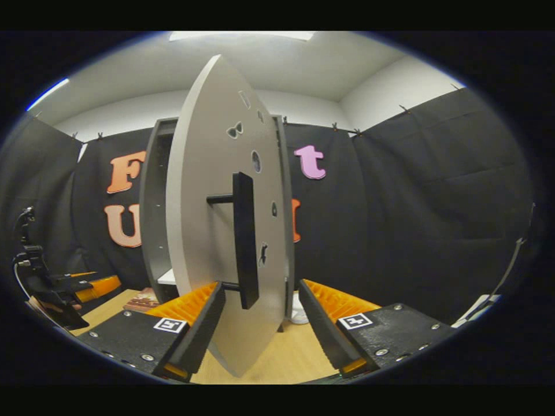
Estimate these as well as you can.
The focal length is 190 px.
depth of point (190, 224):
140 mm.
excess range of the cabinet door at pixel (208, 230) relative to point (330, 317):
80 mm.
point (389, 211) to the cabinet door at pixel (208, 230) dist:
1121 mm.
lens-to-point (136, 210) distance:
777 mm.
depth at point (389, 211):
987 mm.
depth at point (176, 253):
125 mm.
